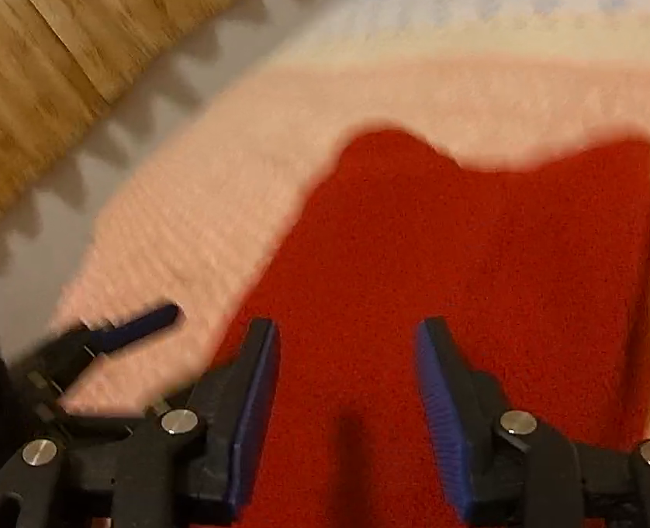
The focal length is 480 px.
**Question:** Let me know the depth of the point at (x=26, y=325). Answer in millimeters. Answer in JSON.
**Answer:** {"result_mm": 1560}

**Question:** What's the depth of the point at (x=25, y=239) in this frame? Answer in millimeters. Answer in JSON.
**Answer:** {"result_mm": 1451}

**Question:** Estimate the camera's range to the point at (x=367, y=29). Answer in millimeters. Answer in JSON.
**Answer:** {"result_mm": 603}

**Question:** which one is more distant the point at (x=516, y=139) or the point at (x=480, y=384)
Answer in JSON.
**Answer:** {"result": "point at (x=516, y=139)"}

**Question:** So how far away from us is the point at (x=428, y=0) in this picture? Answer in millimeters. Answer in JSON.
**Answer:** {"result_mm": 547}

